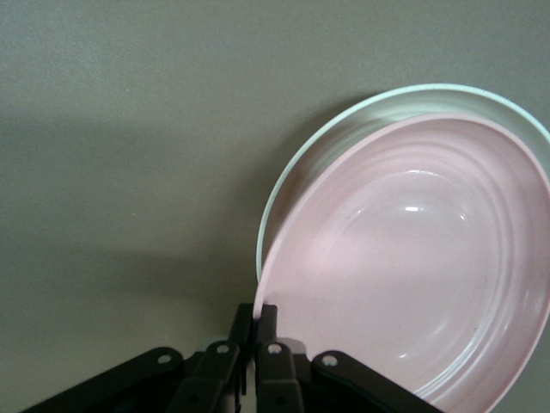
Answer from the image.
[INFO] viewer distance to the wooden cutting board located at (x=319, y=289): Can't see any wooden cutting board
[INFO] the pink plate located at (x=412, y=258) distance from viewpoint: 207 millimeters
